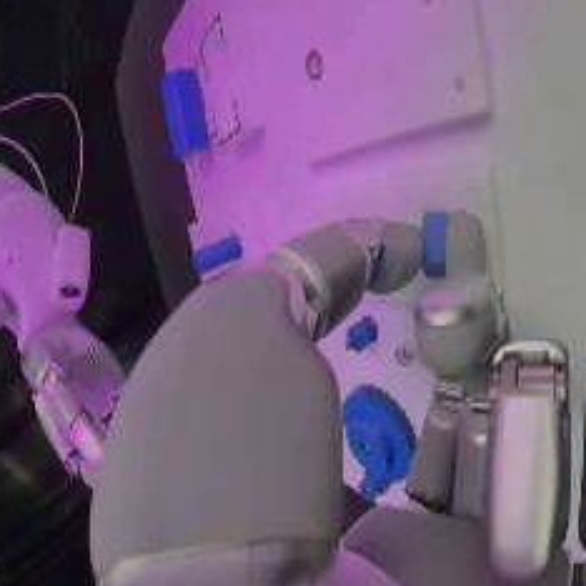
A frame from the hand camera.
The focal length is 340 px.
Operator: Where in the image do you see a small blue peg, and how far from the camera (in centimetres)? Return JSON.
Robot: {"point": [436, 239], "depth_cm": 13}
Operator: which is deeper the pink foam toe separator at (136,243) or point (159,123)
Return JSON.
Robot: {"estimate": null}
